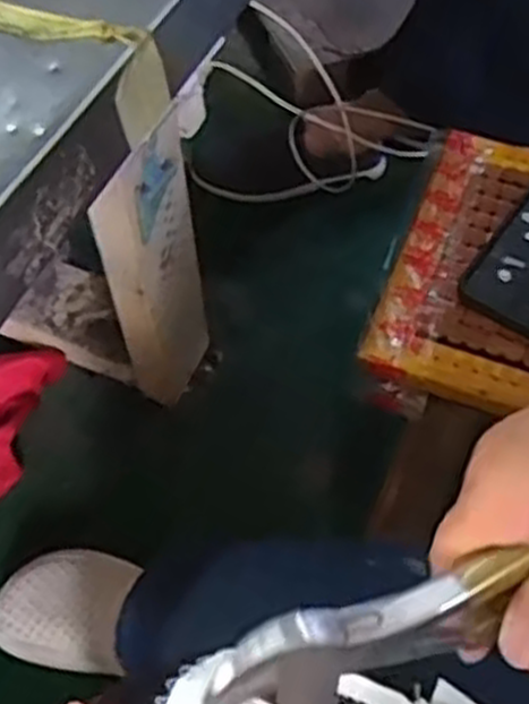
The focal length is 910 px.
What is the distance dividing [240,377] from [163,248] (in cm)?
29.3

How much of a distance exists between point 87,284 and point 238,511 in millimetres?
333

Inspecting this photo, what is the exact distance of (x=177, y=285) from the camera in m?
0.971

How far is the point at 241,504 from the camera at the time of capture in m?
1.140

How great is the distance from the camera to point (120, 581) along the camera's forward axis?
39.76 inches

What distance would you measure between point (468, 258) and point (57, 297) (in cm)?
61.2

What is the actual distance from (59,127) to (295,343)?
749 mm

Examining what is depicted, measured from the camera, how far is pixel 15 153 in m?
0.416

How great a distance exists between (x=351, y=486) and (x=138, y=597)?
0.652 m

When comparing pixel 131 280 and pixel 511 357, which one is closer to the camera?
pixel 511 357

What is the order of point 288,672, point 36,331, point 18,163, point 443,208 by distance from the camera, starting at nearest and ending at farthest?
point 288,672 → point 18,163 → point 443,208 → point 36,331

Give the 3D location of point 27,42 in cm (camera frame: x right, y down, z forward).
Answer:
(-12.2, -15.9, 45.6)

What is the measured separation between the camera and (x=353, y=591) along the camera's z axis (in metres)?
0.498

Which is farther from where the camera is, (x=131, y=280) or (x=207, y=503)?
(x=207, y=503)

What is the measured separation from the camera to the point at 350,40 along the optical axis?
55.33 inches

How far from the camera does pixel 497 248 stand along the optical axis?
2.187ft

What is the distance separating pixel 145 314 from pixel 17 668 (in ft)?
1.277

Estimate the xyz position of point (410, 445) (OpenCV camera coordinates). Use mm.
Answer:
(125, 78, 787)

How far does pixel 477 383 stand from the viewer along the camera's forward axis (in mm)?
633

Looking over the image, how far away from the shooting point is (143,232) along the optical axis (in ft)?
2.777

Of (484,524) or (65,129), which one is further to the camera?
(65,129)

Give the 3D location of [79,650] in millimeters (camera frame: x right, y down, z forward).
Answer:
(-183, 294, 973)

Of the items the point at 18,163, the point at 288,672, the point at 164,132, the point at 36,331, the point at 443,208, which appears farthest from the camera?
the point at 36,331
